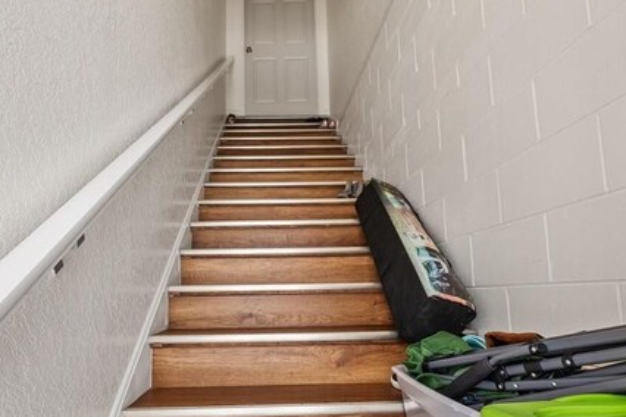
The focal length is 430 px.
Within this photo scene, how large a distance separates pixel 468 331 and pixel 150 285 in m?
1.09

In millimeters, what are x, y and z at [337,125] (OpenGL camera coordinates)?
(207, 759, -4152)

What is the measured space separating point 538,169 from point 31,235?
3.65 ft

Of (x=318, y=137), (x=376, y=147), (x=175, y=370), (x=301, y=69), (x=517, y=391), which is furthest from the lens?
(x=301, y=69)

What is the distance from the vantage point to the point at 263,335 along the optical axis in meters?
1.39

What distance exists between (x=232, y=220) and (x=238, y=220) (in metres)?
0.04

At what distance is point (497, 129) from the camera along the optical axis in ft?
4.29

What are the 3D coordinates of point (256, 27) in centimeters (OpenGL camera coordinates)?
(-69, 210, -523)

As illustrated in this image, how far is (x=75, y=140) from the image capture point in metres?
0.92

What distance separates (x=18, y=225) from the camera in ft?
2.23

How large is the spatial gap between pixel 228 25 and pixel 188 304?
4198 mm

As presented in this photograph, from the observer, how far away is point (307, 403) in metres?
1.14

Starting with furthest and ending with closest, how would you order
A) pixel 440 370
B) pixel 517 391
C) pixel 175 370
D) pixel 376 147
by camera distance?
pixel 376 147
pixel 175 370
pixel 440 370
pixel 517 391

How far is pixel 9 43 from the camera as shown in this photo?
2.34 ft

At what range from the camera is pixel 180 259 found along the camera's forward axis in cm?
185

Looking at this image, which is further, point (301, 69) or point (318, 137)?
point (301, 69)

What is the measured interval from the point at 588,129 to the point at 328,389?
947mm

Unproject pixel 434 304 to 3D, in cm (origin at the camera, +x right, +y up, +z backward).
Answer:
(37, -30, -134)

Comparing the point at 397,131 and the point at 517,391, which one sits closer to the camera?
the point at 517,391

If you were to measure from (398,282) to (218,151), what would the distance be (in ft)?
7.09

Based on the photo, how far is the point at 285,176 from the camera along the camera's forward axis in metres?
2.83

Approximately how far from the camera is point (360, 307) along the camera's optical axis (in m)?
1.67

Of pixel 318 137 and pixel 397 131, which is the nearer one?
pixel 397 131
